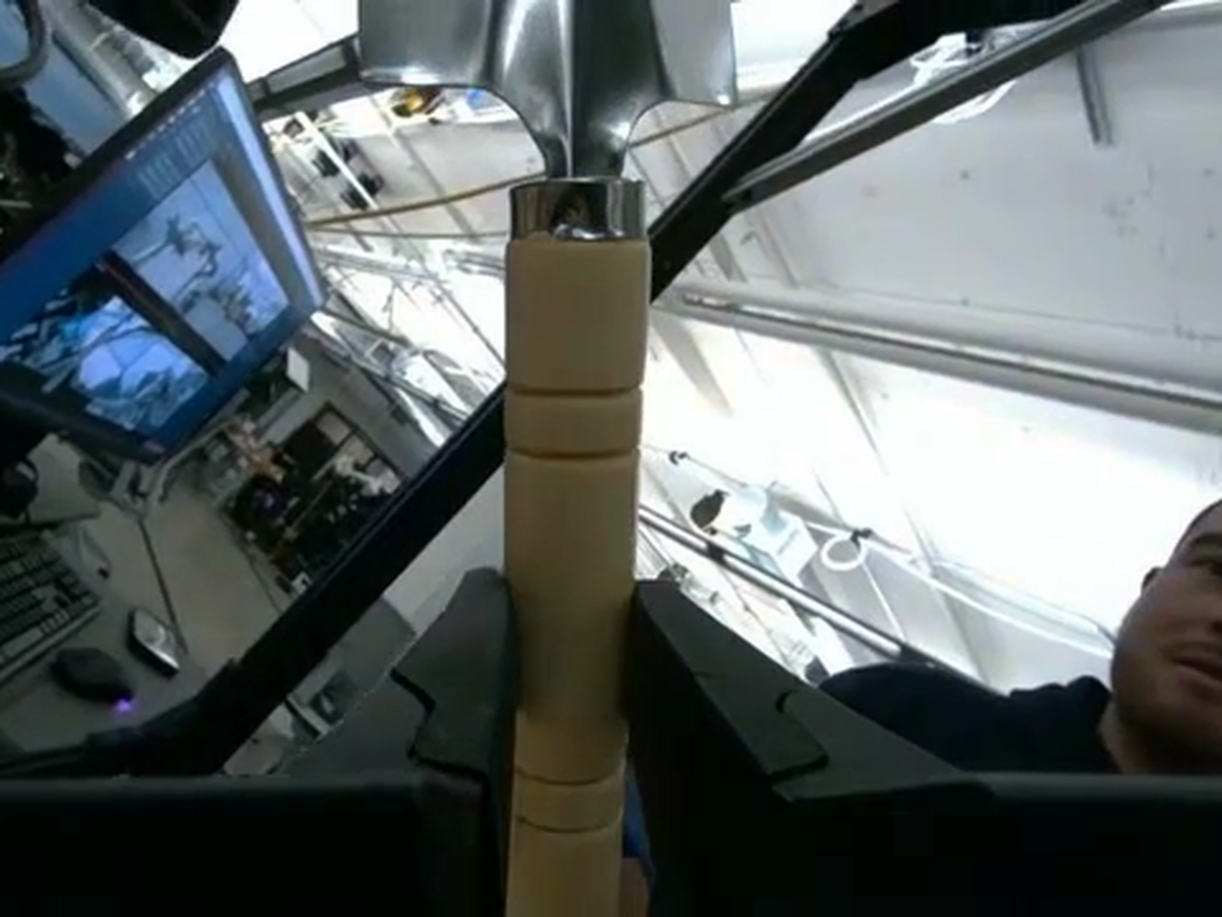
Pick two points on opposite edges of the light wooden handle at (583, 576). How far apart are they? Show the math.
True span ≈ 1.5 cm
Opposite edges: (508, 575), (632, 577)
Apparent span = √((632 − 508)² + (577 − 575)²) = 124 px
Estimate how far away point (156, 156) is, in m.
0.747
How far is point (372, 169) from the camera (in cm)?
490.2
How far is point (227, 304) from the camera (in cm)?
106.8
